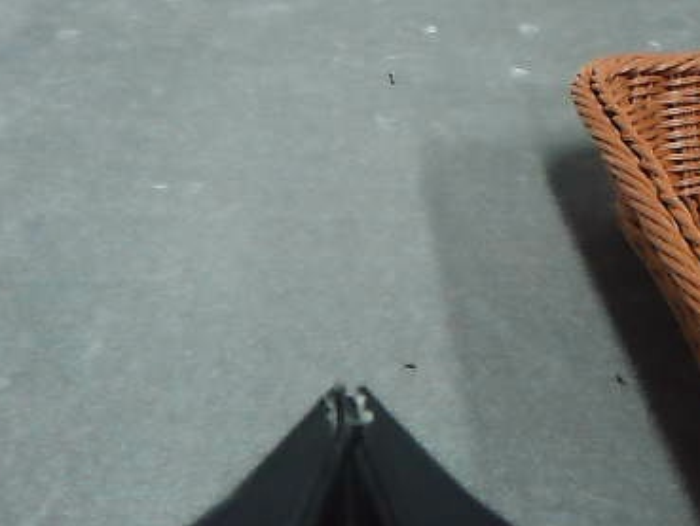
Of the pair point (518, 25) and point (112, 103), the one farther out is point (518, 25).
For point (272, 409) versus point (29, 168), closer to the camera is point (272, 409).
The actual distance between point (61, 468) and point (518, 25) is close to 42.4 centimetres.
